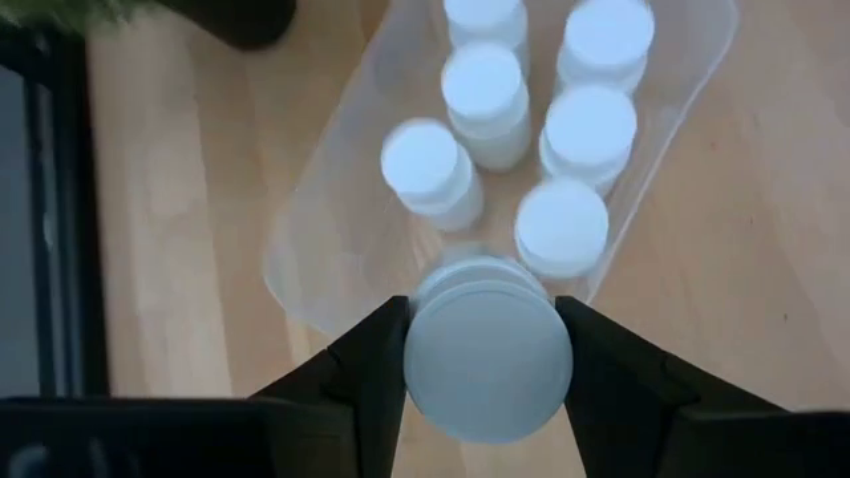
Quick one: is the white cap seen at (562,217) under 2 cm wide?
Nope.
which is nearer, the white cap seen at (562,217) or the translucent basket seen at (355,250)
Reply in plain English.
Between the white cap seen at (562,217) and the translucent basket seen at (355,250), the lens is nearest to the white cap.
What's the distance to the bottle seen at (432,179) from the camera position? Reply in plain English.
Relative to the camera, the bottle seen at (432,179) sits at a depth of 189 mm.
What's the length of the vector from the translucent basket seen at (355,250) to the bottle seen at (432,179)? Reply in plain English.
From the translucent basket seen at (355,250) to the bottle seen at (432,179) it is 99 mm.
